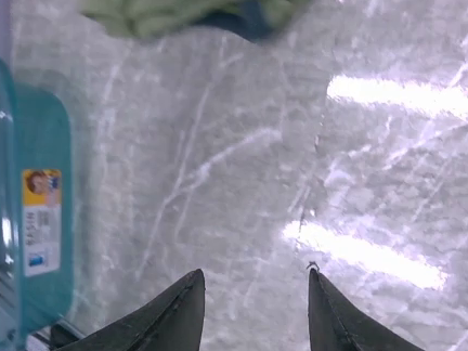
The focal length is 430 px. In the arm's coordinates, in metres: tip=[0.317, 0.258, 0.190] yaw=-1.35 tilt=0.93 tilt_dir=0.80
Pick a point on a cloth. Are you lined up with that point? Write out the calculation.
Cloth: at (137, 2)
Going straight down, the gripper lands at: (420, 225)
Error right in the picture ≈ -0.260 m
Error up in the picture ≈ 0.190 m
Picture right, in the arm's axes = (cos(yaw), sin(yaw)) = (cos(-1.35), sin(-1.35)) = (0.219, -0.976)
Picture up, in the arm's axes = (-sin(yaw), cos(yaw)) = (0.976, 0.219)
Move = error right · picture right + error up · picture up = -0.260 · (0.219, -0.976) + 0.190 · (0.976, 0.219) = (0.129, 0.295) m
Goal = tip + move = (0.317, 0.258) + (0.129, 0.295) = (0.446, 0.553) m
Length of the move = √(0.129² + 0.295²) = 0.322 m
Lined up (within 0.02 m)? 0.322 ≥ 0.02, so no
